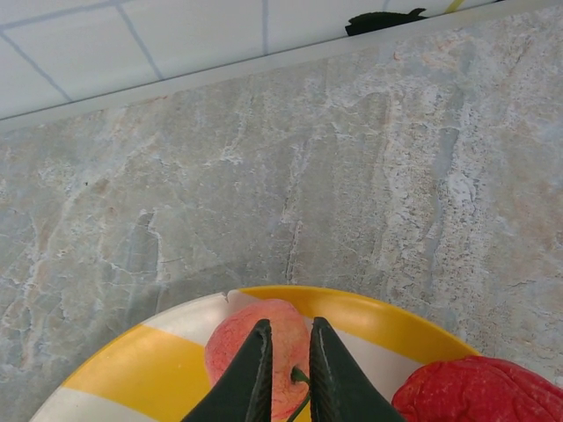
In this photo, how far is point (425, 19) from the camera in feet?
0.681

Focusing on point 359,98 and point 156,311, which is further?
point 359,98

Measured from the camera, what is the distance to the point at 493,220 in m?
0.161

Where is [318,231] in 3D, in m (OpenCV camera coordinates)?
(0.016, 0.010, 0.166)

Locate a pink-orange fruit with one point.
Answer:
[237,338]

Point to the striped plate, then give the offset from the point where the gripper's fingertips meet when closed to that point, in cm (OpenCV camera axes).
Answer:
[132,387], offset (-6.7, 4.0, 4.9)

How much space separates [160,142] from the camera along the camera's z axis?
0.185 meters

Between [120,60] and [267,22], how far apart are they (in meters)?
0.088

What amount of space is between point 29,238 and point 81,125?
2.63 inches

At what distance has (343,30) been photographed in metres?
0.213

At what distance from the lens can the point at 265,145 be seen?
0.590 feet

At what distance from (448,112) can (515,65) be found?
0.154ft

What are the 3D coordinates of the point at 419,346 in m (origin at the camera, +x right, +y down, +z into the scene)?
(0.055, 0.055, 0.139)

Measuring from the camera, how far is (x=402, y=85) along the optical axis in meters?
0.183

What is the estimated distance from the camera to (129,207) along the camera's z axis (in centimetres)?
17.6

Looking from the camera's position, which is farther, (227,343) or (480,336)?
(480,336)

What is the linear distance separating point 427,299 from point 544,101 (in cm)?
12.1

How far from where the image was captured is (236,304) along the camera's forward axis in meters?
0.147

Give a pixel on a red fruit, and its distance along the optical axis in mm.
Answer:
(479,391), 95 mm

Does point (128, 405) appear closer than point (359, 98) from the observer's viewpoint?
Yes
